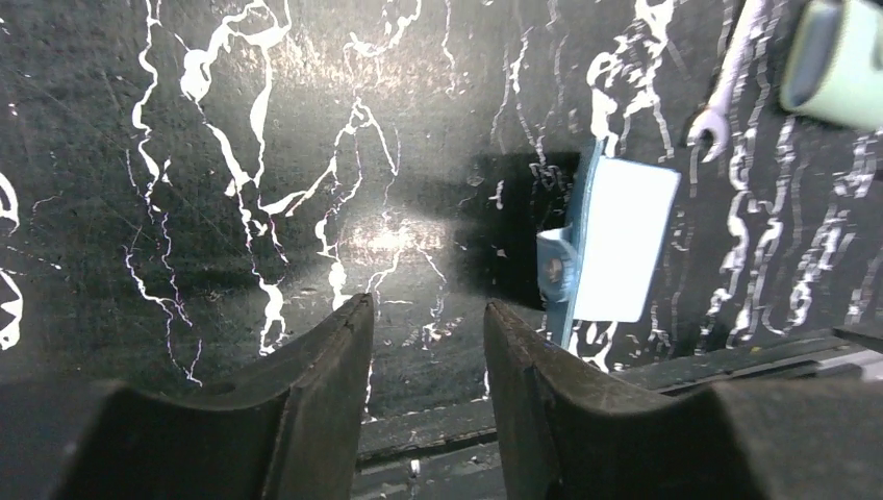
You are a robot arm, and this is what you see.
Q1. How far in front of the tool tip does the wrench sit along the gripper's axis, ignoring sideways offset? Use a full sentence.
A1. Looking down the gripper's axis, the fingertips are behind the wrench by 182 mm.

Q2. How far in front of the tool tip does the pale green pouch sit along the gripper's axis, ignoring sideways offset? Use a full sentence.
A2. Looking down the gripper's axis, the fingertips are behind the pale green pouch by 204 mm.

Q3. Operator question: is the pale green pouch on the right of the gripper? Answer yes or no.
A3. Yes.

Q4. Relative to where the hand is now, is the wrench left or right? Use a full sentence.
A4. From the hand's current position, the wrench is to the right.

